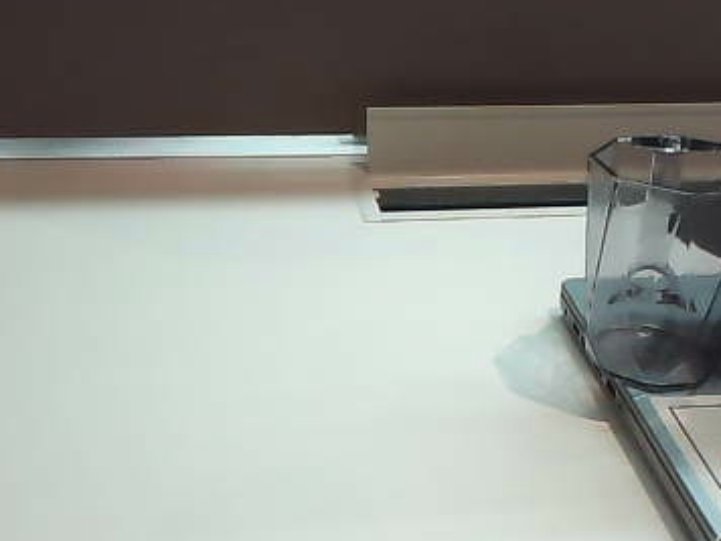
How far does the camera sit from the spot at 535,497? -> 38.9cm
If I'm looking through this camera, how far away is the spot at 685,11? -> 76.3cm
the spot at 207,63 further from lens than the spot at 318,412
Return a boolean. -> True
farther from camera: the spot at 260,432 or the spot at 349,130? -> The spot at 349,130
distance camera the spot at 432,467 -> 40.8cm
What distance separates the spot at 207,63 from the spot at 535,497? -> 48.8cm
Report the point-to-point distance between the spot at 318,412 and the spot at 432,467. -> 7.0cm
